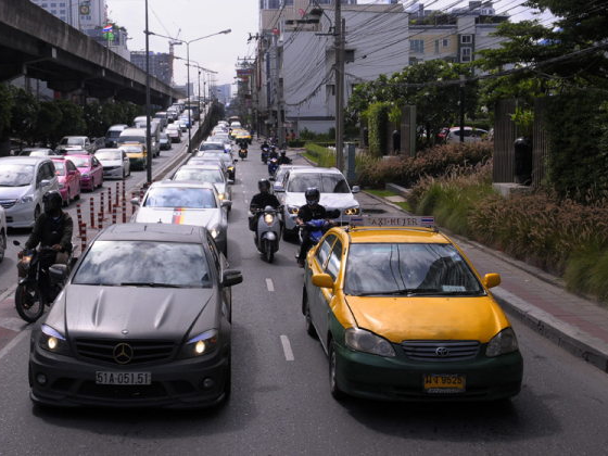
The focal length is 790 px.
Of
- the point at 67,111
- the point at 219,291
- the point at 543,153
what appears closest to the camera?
the point at 219,291

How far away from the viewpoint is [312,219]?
14.0 meters

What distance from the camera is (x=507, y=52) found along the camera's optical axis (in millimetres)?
19321

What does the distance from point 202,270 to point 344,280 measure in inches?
57.6

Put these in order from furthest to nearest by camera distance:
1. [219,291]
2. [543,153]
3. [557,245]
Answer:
[543,153] > [557,245] > [219,291]

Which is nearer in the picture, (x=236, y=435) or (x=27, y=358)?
(x=236, y=435)

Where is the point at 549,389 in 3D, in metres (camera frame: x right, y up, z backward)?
(2.47, -1.62, -7.92)

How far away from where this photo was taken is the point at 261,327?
10368mm

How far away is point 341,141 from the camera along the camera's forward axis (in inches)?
1201

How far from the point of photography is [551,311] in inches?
431

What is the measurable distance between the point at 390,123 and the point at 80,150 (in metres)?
17.3

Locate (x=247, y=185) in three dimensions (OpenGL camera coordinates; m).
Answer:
(-2.79, 2.10, -38.43)

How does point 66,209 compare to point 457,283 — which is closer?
point 457,283

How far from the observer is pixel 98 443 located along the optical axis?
20.4ft

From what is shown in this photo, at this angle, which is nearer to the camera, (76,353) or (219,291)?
(76,353)

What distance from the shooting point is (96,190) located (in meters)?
33.2

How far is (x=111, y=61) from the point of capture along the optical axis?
217 ft

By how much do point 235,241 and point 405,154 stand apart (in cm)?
1621

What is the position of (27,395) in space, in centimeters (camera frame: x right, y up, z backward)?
(-260, -158, -737)

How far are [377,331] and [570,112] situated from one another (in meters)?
10.2

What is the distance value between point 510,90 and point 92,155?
1931cm

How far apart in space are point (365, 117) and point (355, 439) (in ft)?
137

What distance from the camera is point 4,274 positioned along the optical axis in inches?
558
